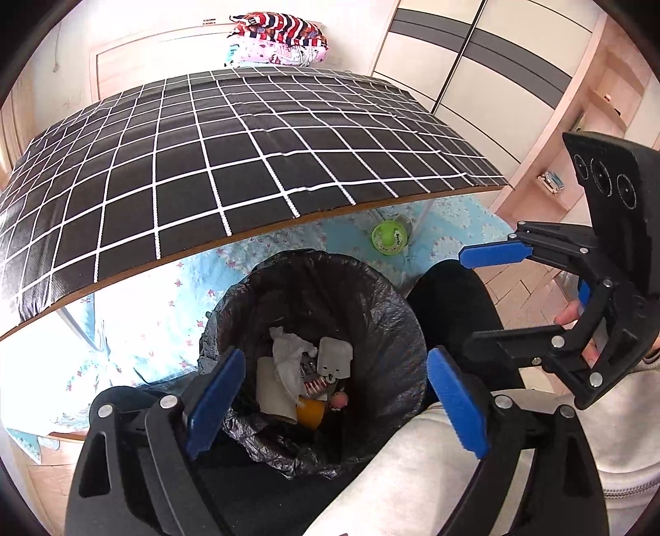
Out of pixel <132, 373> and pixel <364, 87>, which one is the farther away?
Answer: pixel <364, 87>
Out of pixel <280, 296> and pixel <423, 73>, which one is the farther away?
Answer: pixel <423, 73>
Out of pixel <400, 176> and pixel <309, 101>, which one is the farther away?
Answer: pixel <309, 101>
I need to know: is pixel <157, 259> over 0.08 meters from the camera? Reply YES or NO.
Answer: YES
